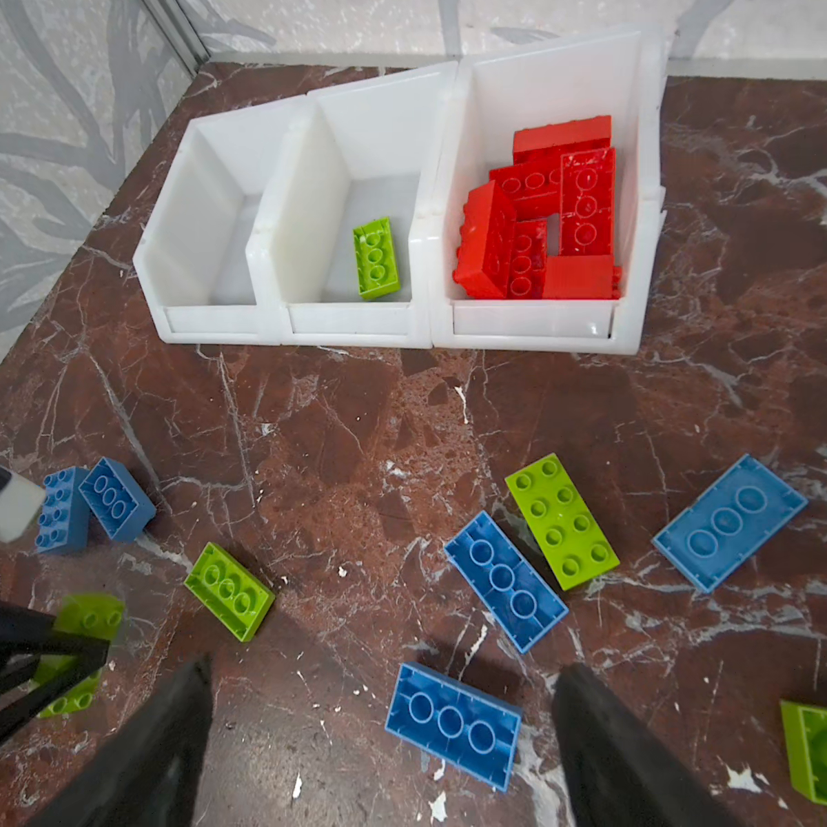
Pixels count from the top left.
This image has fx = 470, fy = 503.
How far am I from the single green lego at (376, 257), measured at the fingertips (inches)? 12.7
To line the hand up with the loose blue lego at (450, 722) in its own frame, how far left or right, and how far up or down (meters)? 0.041 right and 0.152 down
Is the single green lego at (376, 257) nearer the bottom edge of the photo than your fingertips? no
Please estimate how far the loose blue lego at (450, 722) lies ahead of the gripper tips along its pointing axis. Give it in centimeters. 8.6
